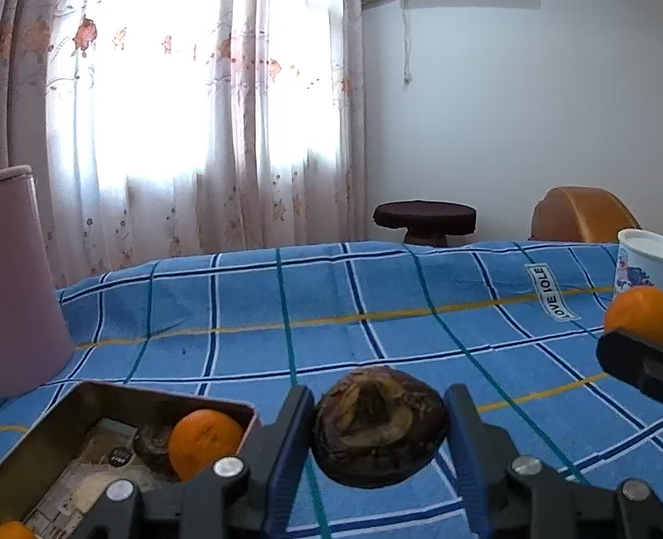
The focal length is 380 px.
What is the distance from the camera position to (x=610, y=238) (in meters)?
1.059

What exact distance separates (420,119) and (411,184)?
460 millimetres

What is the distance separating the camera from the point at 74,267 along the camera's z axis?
2.830 ft

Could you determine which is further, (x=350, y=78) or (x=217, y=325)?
(x=350, y=78)

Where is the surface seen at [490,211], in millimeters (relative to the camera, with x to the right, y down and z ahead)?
(1055, -402, 2348)

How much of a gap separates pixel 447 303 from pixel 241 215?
1172 mm

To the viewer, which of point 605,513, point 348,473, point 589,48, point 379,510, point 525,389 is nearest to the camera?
point 605,513

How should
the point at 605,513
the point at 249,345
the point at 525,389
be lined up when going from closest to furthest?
the point at 605,513 < the point at 525,389 < the point at 249,345

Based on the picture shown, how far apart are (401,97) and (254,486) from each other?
2.680 metres

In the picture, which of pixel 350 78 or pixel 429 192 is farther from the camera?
pixel 429 192

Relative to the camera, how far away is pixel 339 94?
2147 mm

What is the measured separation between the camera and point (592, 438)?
0.192m

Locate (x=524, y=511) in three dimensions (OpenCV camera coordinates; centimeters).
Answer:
(3.8, 5.0, 5.8)

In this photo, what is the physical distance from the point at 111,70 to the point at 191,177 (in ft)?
1.678

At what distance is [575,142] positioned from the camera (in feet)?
6.481

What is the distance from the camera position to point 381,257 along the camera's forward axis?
0.427m

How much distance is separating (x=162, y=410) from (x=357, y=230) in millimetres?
2301

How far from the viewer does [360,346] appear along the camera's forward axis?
34.2cm

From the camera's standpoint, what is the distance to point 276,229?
174.5cm

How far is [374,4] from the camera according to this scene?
2.239 m

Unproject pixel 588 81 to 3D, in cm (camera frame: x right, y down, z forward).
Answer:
(161.4, -128.9, 181.0)

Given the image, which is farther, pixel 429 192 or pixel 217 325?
pixel 429 192

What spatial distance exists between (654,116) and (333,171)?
2.209 m
